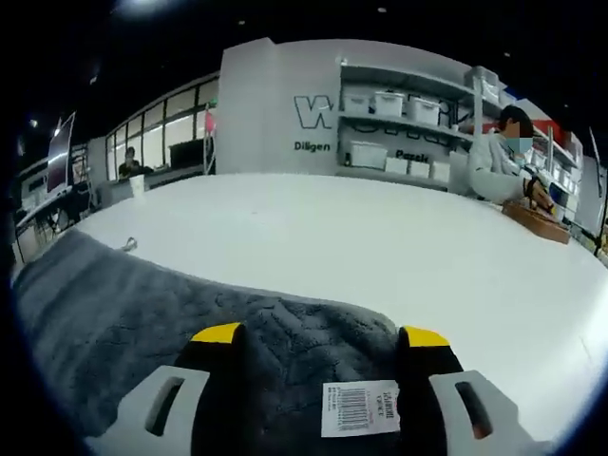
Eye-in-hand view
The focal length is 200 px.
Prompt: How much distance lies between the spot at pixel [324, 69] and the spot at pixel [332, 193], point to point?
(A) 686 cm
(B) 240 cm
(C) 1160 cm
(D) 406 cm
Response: (B)

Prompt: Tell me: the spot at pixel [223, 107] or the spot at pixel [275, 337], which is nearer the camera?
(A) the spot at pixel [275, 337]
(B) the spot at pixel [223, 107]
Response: (A)

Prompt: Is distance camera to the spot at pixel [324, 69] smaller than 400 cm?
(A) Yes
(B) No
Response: (A)

